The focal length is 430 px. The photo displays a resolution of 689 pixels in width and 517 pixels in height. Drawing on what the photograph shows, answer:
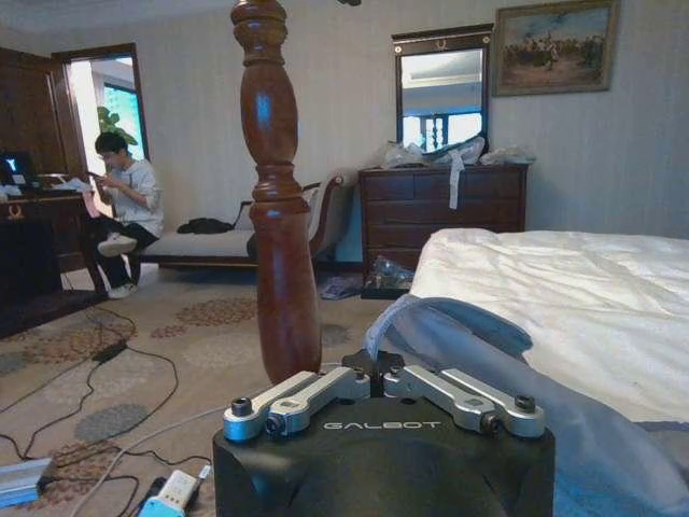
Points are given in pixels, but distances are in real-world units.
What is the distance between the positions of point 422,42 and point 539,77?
917 millimetres

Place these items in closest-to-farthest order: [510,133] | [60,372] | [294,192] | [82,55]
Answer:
[294,192]
[60,372]
[510,133]
[82,55]

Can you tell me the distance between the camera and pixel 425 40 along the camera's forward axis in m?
3.234

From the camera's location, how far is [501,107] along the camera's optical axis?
3.254 metres

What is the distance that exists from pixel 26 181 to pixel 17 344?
1.026 metres

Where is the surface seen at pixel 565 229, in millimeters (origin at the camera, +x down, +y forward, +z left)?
(-269, 3328, -1730)

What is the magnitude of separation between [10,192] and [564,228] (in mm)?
3820

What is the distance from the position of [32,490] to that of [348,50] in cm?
338.6

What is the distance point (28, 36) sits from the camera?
4021 millimetres

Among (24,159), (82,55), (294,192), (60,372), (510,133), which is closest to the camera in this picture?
(294,192)

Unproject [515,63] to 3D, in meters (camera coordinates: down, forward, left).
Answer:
(-1.508, 3.160, -1.266)

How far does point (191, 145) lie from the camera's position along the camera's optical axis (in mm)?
3926

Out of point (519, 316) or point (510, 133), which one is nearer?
point (519, 316)

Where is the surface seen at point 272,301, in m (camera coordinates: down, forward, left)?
(0.055, 0.629, 0.109)

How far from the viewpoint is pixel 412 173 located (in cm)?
304.0

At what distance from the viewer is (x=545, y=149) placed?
324.4 cm

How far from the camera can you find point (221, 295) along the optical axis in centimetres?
317.8

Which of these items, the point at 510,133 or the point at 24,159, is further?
the point at 510,133

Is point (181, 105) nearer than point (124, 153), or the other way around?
point (124, 153)

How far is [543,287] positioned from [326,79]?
123.16 inches

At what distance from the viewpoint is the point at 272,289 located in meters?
0.627

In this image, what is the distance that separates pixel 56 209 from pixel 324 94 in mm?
2168

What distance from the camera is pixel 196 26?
368.3 centimetres
